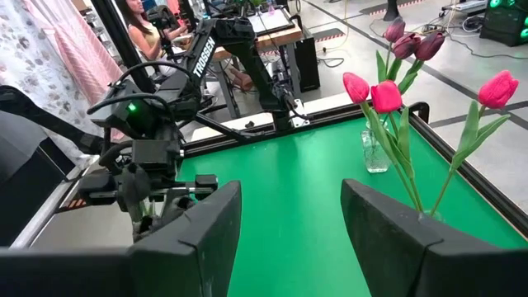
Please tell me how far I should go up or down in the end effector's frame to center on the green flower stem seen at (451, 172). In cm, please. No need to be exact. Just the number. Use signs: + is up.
-12
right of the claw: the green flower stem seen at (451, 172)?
Yes.
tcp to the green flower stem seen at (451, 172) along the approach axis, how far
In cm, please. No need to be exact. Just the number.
27
